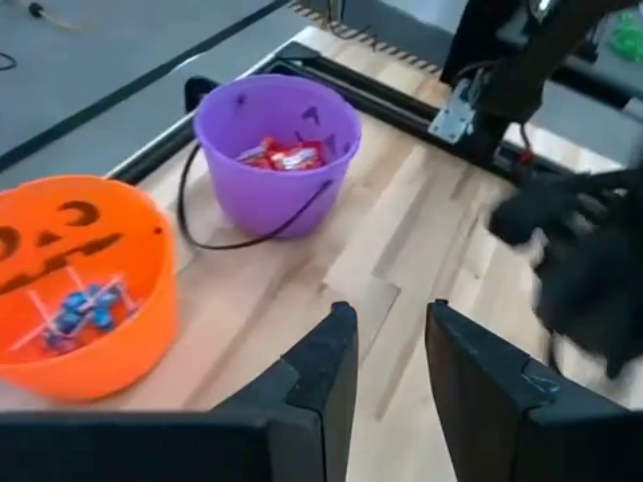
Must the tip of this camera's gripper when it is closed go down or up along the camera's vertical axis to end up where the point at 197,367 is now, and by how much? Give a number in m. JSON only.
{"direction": "down", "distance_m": 0.107}

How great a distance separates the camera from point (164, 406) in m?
0.418

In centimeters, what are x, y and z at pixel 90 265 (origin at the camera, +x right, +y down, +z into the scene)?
(-24.1, 2.6, 47.2)

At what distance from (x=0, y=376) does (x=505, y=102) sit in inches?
24.17

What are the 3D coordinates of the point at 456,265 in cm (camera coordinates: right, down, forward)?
(17.7, 3.2, 55.8)

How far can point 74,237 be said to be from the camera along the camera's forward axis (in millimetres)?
446

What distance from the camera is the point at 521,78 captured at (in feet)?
1.772

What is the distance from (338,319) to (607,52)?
1045mm

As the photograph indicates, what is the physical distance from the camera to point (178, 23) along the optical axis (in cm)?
235.8

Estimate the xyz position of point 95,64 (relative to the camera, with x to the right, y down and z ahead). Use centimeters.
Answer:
(-102.6, -80.5, 205.6)

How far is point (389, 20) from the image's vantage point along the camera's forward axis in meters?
2.659

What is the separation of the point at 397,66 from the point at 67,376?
73.8cm

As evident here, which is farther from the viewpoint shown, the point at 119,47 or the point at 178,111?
the point at 119,47

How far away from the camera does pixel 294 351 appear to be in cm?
7.8

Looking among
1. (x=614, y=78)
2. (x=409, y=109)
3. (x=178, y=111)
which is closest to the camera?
(x=409, y=109)

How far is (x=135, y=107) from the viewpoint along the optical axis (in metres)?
1.918

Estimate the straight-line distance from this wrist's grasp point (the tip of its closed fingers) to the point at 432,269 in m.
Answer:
0.460

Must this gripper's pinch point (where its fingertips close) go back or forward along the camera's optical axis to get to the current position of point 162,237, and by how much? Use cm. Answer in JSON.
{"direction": "forward", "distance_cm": 28.0}

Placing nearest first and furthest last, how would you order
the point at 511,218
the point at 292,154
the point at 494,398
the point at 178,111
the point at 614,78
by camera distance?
the point at 494,398, the point at 511,218, the point at 292,154, the point at 614,78, the point at 178,111

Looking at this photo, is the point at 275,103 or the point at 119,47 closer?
the point at 275,103

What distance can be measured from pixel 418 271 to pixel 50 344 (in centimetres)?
40.5

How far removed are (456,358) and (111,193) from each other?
39.9cm

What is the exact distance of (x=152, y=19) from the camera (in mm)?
2348

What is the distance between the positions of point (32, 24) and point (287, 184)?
2.401 m

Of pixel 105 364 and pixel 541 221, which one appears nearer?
pixel 541 221

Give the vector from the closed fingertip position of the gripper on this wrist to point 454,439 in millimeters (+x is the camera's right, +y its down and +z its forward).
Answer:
(8, 19, -26)

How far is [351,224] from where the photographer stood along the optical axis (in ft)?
1.902
